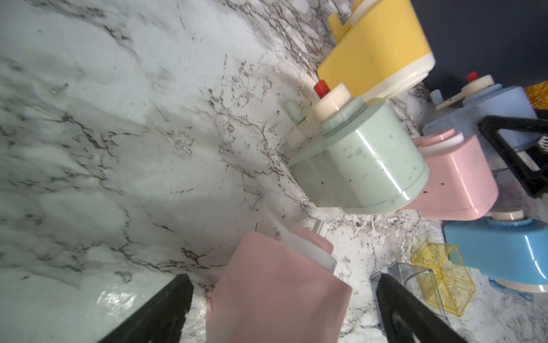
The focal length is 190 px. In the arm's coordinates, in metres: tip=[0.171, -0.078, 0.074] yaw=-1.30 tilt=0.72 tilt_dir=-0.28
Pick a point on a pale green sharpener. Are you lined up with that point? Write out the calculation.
Pale green sharpener: pixel (362, 172)
Where the gripper would land if it went straight down: (247, 253)
Offset right in the image ≈ 0.046 m
Offset up in the image ≈ 0.053 m
Image right, in the arm's axes = (cos(yaw), sin(yaw)) = (cos(-1.30), sin(-1.30)) = (0.267, -0.964)
Image up, in the arm's axes = (-sin(yaw), cos(yaw)) = (0.964, 0.267)
Move = offset right × image right + offset up × image up = 0.046 × (0.267, -0.964) + 0.053 × (0.964, 0.267) = (0.063, -0.030) m
New position = tip + move = (0.171, -0.078) + (0.063, -0.030) = (0.234, -0.108) m
Distance to move = √(0.063² + (-0.030)²) = 0.070 m
Lined up (within 0.02 m)? 0.070 ≥ 0.02, so no
